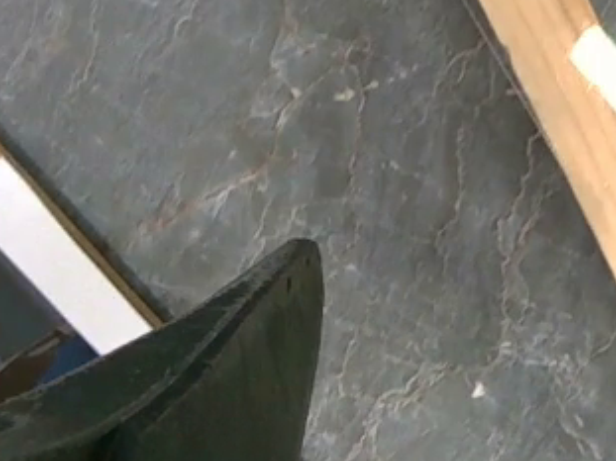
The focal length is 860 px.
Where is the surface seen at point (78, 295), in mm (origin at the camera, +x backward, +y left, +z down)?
(-225, 54, 15)

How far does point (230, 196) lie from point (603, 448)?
109 millimetres

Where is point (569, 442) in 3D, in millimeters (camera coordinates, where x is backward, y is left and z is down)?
(-206, -64, 52)

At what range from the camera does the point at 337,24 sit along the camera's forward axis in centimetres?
19.4

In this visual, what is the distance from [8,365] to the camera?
237mm

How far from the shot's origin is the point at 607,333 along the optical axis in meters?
0.196

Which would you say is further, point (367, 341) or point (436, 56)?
point (367, 341)

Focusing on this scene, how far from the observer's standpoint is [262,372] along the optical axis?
11.2cm

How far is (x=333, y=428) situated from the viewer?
0.730ft

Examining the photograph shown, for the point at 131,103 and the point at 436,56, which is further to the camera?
the point at 131,103

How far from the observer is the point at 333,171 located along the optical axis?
204mm

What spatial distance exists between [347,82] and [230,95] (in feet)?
0.092

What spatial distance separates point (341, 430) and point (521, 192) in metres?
0.077

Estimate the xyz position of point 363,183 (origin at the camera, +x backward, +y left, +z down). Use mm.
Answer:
(-202, -14, -11)

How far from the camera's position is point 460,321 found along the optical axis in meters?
0.205

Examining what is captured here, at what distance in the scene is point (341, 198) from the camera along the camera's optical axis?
0.205 m

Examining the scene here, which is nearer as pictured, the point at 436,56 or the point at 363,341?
the point at 436,56

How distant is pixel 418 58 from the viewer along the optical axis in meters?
0.190

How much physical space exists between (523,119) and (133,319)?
4.17 inches

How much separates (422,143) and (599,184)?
0.136 feet

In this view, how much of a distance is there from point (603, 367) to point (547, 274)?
0.088 feet
